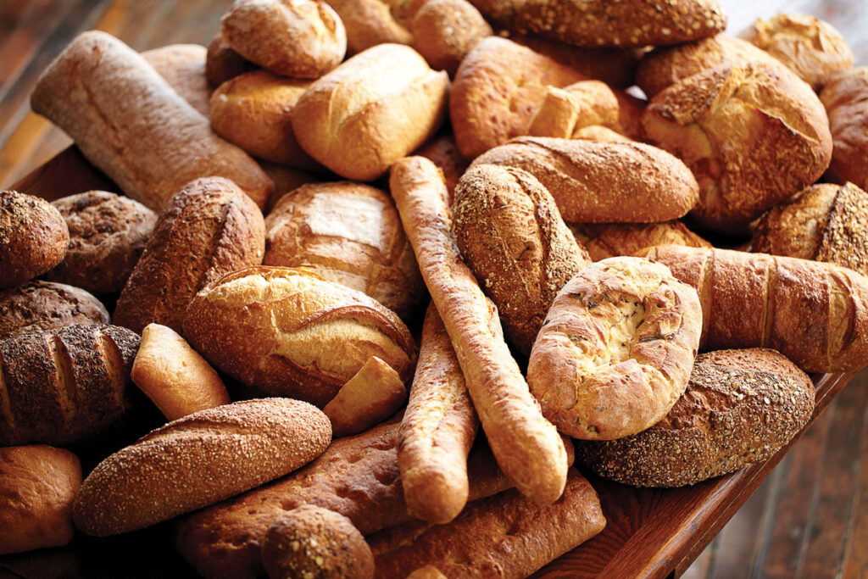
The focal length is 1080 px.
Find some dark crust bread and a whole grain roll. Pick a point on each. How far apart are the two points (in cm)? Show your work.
Dark crust bread: at (714, 423), depth ≈ 89.4 cm
Whole grain roll: at (200, 463), depth ≈ 83.2 cm
Gap in the image plane ≈ 41.1 cm
Depth gap = 89.4 - 83.2 = 6.2 cm
Distance = √(gap in the image plane² + depth gap²) = √(41.1² + 6.2²) = 41.6 cm
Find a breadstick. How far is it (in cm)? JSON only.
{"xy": [478, 336], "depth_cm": 88.9}
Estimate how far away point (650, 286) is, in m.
0.916
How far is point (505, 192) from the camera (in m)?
0.970
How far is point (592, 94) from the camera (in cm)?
118.1
